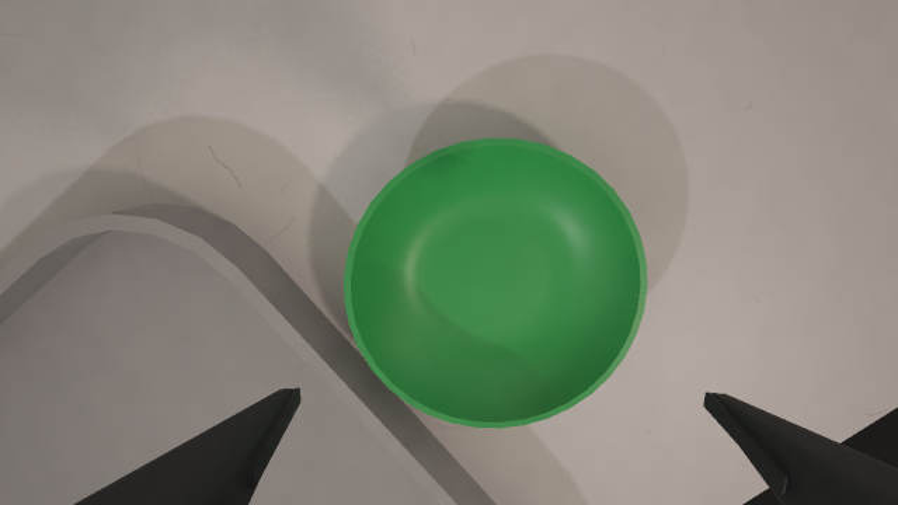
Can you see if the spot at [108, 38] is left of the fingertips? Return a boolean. True
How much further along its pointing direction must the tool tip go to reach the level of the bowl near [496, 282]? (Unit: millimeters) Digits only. 109
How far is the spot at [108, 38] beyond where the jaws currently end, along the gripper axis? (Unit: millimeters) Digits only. 117
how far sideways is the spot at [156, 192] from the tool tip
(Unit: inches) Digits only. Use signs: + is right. -5.9
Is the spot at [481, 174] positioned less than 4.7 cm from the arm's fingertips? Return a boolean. False
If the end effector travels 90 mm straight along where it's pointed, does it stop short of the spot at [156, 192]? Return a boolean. True
